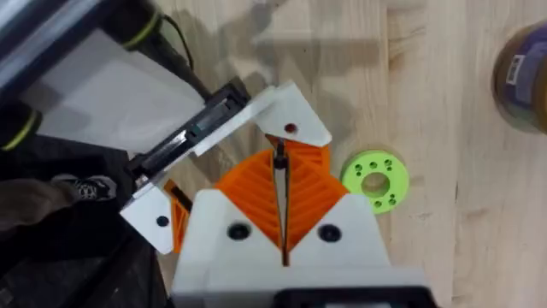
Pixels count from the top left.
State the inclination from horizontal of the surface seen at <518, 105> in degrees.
84 degrees

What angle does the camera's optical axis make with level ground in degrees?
71 degrees

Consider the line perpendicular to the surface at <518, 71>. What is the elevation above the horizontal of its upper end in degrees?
3 degrees

